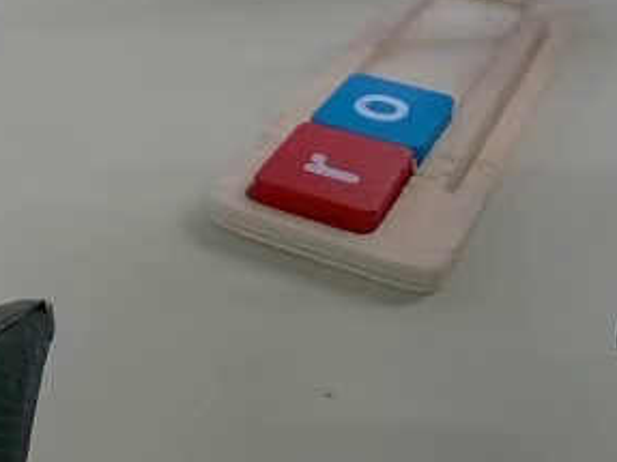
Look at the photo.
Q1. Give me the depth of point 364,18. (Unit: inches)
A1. About 11.3 in

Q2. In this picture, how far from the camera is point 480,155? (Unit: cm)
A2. About 20.7 cm

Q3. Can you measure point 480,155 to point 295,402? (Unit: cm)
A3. About 8.9 cm

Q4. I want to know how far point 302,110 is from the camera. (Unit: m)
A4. About 0.219 m

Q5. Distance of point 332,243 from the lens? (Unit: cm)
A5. About 17.6 cm

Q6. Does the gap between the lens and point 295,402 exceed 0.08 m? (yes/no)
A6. Yes

